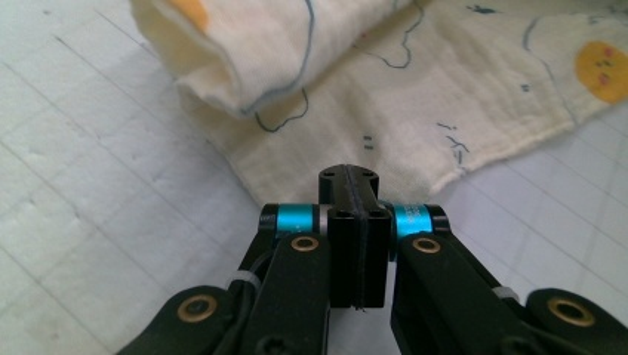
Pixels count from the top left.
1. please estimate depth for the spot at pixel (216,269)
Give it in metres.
Depth: 0.103 m.
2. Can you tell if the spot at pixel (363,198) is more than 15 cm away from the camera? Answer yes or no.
no
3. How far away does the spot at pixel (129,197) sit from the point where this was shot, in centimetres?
10.7 cm, roughly.
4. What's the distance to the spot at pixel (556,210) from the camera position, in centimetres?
Estimated at 13.6 cm.
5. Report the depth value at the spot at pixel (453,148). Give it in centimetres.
13.9 cm.
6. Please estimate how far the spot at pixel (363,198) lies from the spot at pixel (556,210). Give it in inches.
~4.2 in
